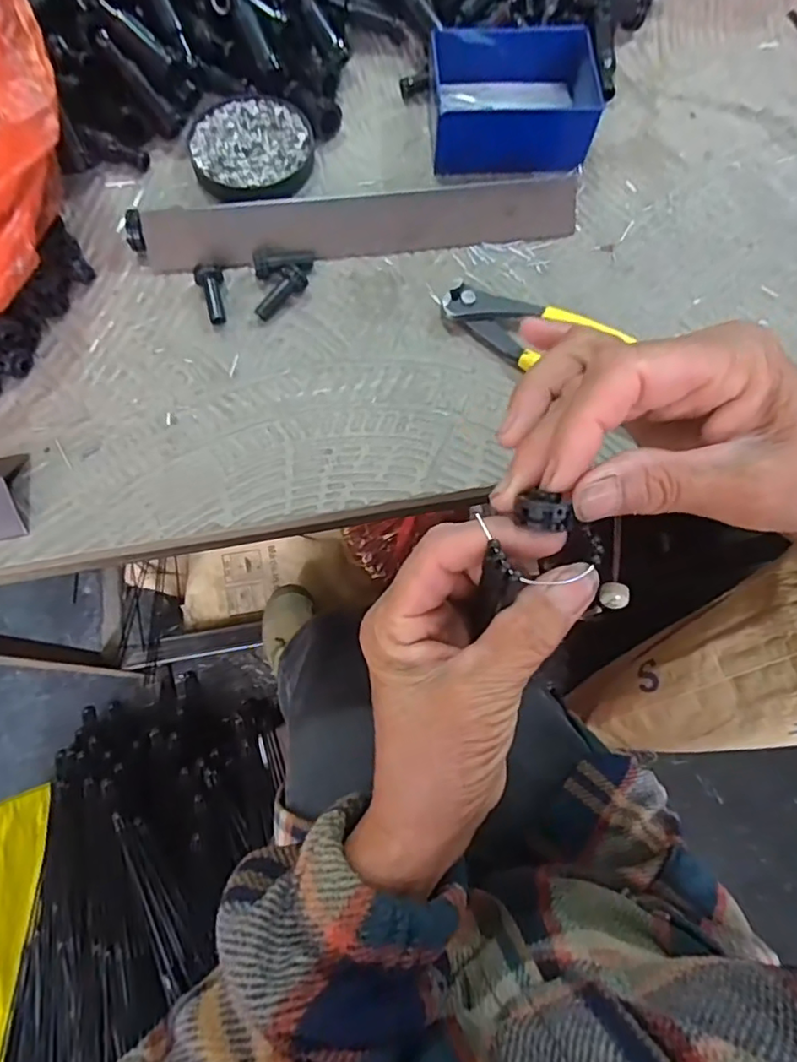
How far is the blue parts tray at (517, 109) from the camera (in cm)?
41.8
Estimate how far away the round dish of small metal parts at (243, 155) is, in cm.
41.1
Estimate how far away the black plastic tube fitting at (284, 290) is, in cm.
37.7
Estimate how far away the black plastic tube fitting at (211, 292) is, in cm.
37.5
